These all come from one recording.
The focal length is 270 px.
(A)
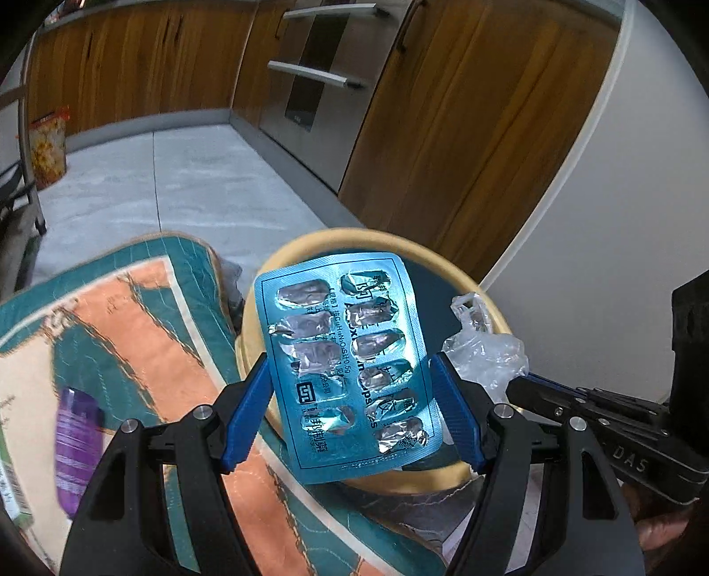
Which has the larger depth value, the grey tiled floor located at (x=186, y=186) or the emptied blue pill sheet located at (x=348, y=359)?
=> grey tiled floor
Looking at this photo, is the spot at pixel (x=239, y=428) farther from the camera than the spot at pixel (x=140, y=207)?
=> No.
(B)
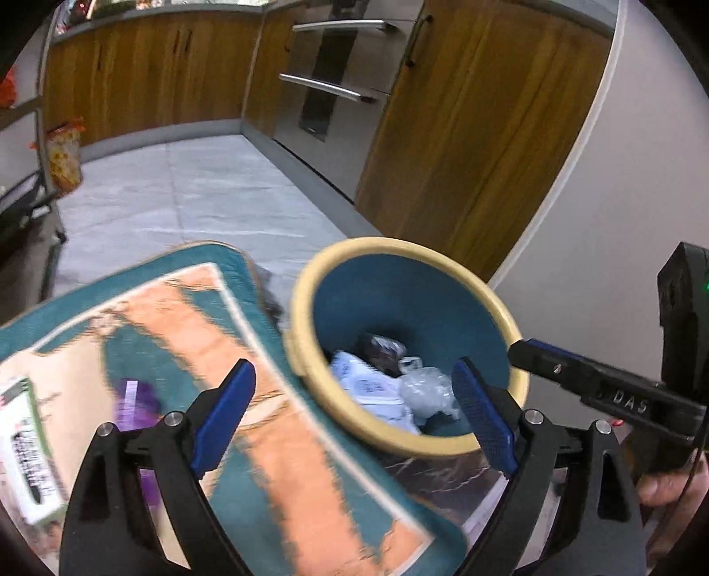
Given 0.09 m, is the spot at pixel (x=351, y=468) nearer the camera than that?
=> No.
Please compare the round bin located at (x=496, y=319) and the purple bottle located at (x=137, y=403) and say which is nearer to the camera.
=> purple bottle
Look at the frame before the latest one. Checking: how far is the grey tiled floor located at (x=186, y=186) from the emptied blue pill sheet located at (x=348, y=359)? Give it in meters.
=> 0.872
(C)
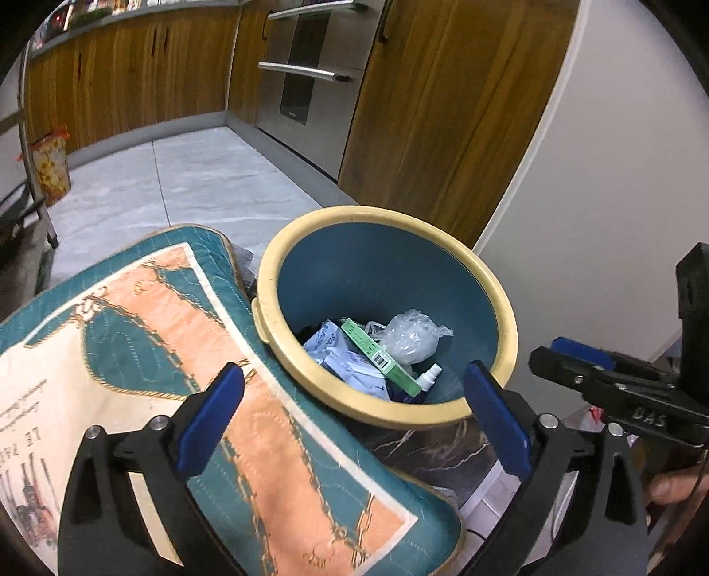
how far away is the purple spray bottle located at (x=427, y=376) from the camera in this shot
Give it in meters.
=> 0.359
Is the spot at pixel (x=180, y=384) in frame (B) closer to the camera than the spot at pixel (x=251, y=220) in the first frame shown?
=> Yes.
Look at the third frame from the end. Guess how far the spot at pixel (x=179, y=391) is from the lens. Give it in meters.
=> 0.149
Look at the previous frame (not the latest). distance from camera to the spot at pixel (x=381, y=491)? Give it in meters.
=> 0.157
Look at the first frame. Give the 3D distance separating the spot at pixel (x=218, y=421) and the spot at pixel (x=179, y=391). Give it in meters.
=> 0.115
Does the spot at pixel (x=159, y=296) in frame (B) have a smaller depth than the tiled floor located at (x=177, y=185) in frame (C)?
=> Yes.
